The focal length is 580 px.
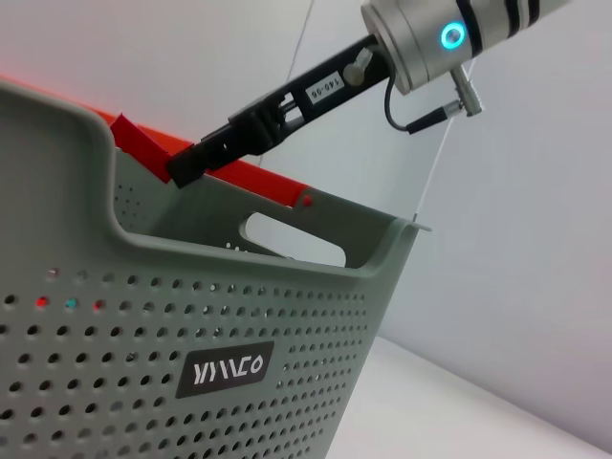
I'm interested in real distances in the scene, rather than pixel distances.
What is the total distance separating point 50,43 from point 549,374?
28.96 inches

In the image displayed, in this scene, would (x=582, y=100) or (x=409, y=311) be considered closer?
(x=582, y=100)

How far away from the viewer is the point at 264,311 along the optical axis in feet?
0.901

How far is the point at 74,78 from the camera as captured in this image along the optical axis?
432mm

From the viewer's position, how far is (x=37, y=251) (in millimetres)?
183

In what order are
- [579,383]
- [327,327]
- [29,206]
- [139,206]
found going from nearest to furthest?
[29,206] → [327,327] → [139,206] → [579,383]

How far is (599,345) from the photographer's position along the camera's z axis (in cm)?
78.6

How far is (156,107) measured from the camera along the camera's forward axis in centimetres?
49.4

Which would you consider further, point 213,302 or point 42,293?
point 213,302

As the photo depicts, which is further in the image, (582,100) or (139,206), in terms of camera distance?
(582,100)

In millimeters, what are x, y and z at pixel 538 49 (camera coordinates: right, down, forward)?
(348, -268, 855)

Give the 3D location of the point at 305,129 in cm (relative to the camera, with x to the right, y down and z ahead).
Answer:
(0.7, -11.6, 65.2)

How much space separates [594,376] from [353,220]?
53.0 centimetres

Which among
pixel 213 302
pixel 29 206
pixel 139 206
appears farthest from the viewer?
pixel 139 206

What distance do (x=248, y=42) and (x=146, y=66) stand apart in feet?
0.372

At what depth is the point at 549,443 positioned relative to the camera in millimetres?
694

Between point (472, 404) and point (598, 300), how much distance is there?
0.751 ft

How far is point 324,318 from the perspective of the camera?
32.3 centimetres

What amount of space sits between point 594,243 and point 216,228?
551 millimetres

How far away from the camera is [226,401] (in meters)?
0.275

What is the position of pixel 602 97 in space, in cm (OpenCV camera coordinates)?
(41.6, -18.7, 80.6)

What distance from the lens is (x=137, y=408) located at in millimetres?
234

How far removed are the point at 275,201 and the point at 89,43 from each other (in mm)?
188
